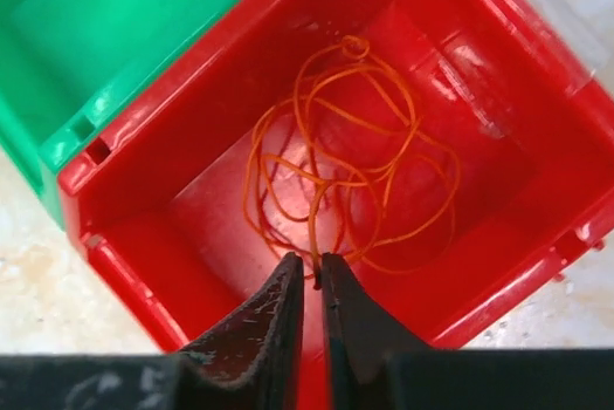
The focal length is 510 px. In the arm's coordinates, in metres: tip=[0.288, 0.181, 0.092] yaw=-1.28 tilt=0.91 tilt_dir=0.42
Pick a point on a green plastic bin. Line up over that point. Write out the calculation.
Green plastic bin: pixel (53, 1)
Going straight down, the gripper lands at: (343, 245)
Error right in the picture ≈ -0.138 m
Error up in the picture ≈ 0.113 m
Picture right, in the arm's axes = (cos(yaw), sin(yaw)) = (cos(-1.28), sin(-1.28)) = (0.287, -0.958)
Picture up, in the arm's axes = (-sin(yaw), cos(yaw)) = (0.958, 0.287)
Move = error right × picture right + error up × picture up = -0.138 × (0.287, -0.958) + 0.113 × (0.958, 0.287) = (0.069, 0.165) m
Target = tip + move = (0.288, 0.181) + (0.069, 0.165) = (0.357, 0.346) m
Distance to move = √(0.069² + 0.165²) = 0.179 m
Already lined up (within 0.02 m)? 0.179 ≥ 0.02, so no
